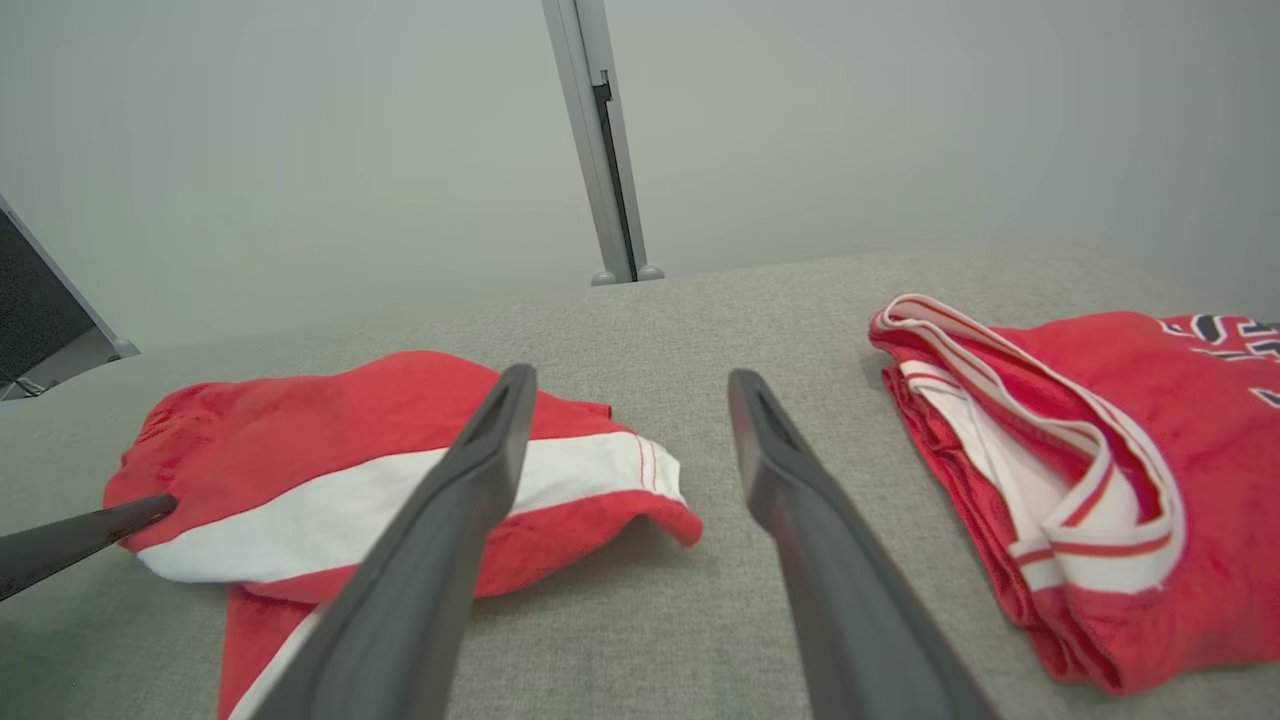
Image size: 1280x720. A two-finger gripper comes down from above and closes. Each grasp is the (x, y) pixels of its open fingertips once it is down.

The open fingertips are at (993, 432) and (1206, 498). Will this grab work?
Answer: No

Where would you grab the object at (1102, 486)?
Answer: [[1025, 454], [1140, 456]]

